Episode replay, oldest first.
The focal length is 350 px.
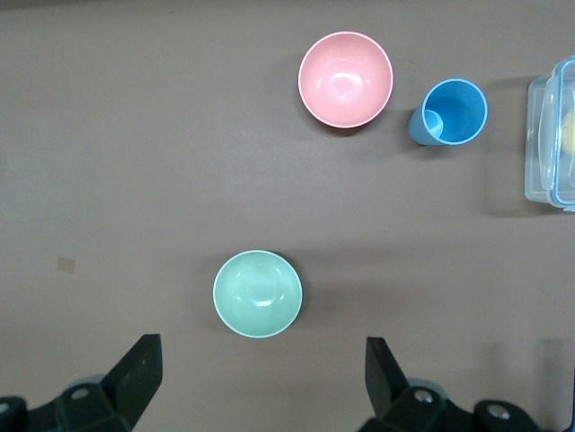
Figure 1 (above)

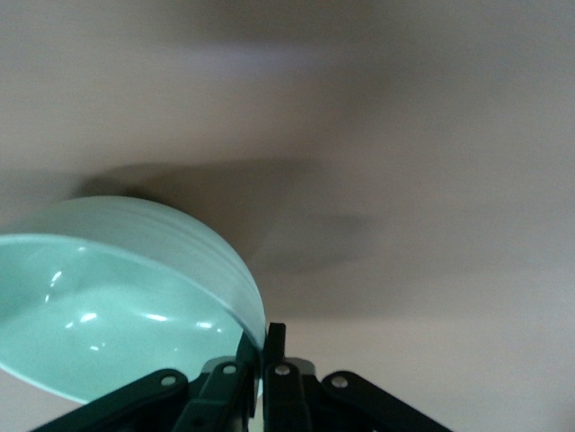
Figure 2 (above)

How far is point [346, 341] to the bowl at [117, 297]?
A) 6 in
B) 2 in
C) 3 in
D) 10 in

A

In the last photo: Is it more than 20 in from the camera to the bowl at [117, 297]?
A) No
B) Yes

A

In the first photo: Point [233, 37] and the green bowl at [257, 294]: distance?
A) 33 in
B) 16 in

B

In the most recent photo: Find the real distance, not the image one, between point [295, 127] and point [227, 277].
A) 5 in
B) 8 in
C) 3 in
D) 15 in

C

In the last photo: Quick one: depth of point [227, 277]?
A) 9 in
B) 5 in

B

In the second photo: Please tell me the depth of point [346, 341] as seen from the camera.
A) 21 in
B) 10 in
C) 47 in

B

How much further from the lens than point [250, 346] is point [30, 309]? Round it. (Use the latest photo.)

1 in

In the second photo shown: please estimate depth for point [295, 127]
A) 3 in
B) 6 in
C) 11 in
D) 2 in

B

